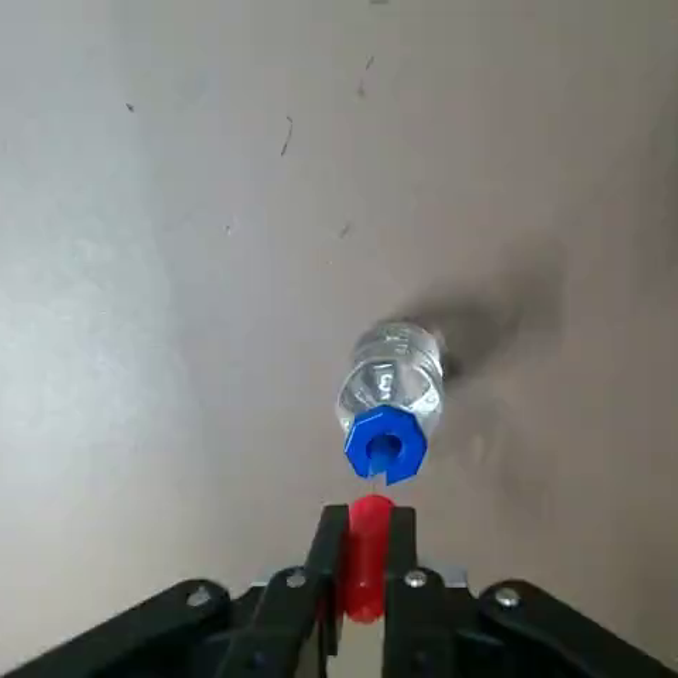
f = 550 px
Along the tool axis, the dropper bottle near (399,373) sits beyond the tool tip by 4.8 in.
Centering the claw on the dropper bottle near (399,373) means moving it 0.3 in to the right and 1.0 in up.
